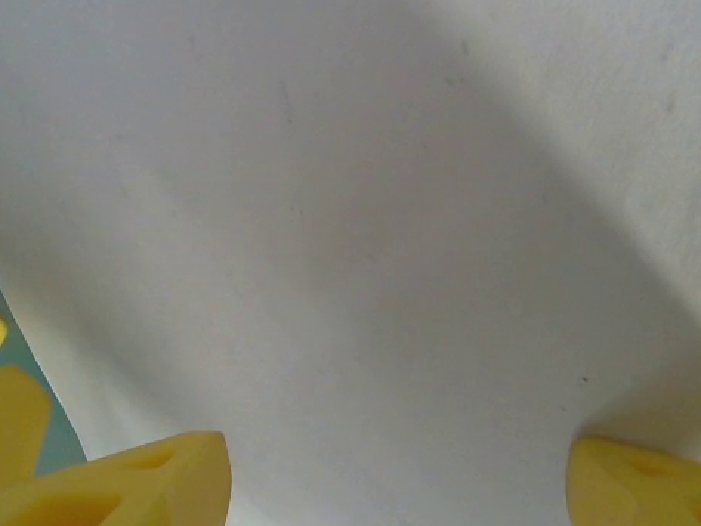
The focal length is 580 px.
A straight line from the spot at pixel (x=459, y=510) to the tilted file seen at (x=367, y=238) would be 5.9 cm long.
Relative to the camera, the tilted file seen at (x=367, y=238) sits at a depth of 9.2 cm.
Between the spot at pixel (x=636, y=511) and the spot at pixel (x=250, y=229), the lens is nearest to the spot at pixel (x=636, y=511).
The segment joining the spot at pixel (x=610, y=426) and the spot at pixel (x=231, y=377) has a length of 8.7 cm.
The straight-line distance between the spot at pixel (x=476, y=525) and the spot at pixel (x=636, y=511) is 4.9 cm.
Looking through the camera, the spot at pixel (x=459, y=510) is about 11.2 cm away.
The vector from the spot at pixel (x=250, y=229) to the spot at pixel (x=561, y=167) has a length of 5.9 cm.
The distance between the lens and the spot at pixel (x=231, y=377) is 13.8 cm.
